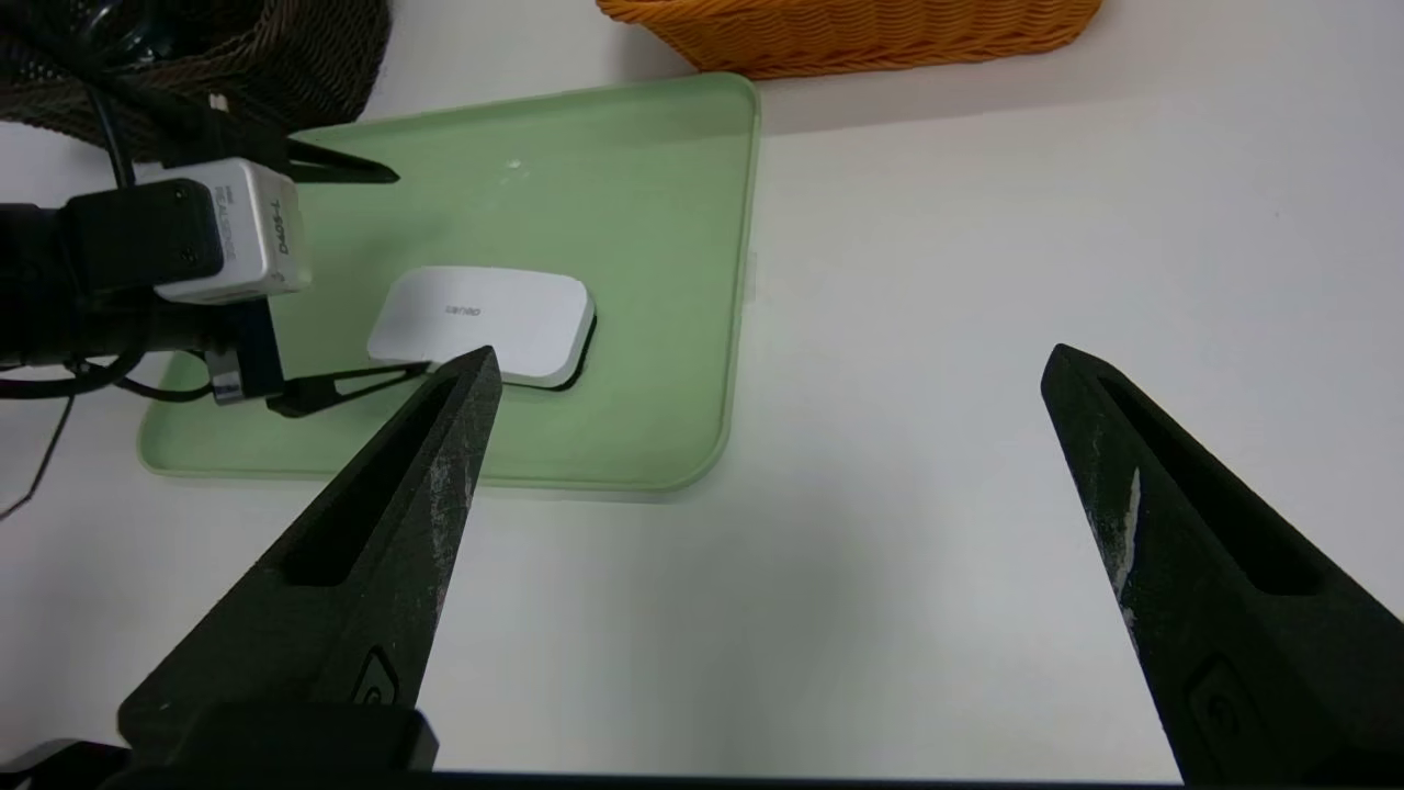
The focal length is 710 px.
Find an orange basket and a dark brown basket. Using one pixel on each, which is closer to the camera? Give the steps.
Orange basket: pixel (768, 40), depth ≈ 40.0 cm
Dark brown basket: pixel (290, 69), depth ≈ 46.2 cm
Compare the depths: 40.0 < 46.2
Closer to the camera: orange basket
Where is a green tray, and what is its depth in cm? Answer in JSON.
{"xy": [582, 184], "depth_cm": 44.1}
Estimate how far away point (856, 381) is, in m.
0.34
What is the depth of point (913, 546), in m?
0.30
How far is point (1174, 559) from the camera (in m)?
0.08
